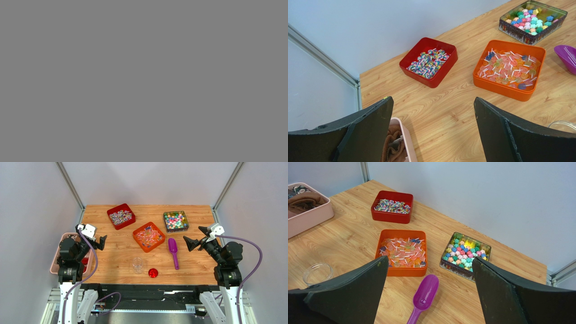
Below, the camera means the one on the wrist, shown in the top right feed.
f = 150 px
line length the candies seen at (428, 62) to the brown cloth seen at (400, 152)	369 mm
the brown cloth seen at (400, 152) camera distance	386 mm
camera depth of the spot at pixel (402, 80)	632 mm
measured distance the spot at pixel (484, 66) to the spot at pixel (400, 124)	362 mm
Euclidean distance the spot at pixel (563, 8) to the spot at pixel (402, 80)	751 mm
